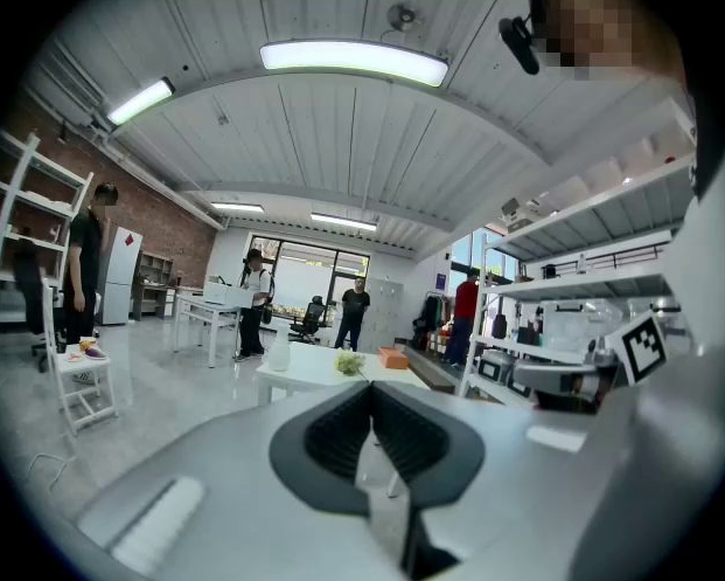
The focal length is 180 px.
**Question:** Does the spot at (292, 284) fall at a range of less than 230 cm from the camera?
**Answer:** No

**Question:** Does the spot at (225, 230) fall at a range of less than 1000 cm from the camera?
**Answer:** Yes

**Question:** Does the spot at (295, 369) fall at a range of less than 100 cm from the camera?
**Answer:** Yes

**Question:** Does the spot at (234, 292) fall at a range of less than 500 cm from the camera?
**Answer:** Yes

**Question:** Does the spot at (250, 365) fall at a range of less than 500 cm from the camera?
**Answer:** Yes

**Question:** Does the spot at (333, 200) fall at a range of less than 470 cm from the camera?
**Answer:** Yes

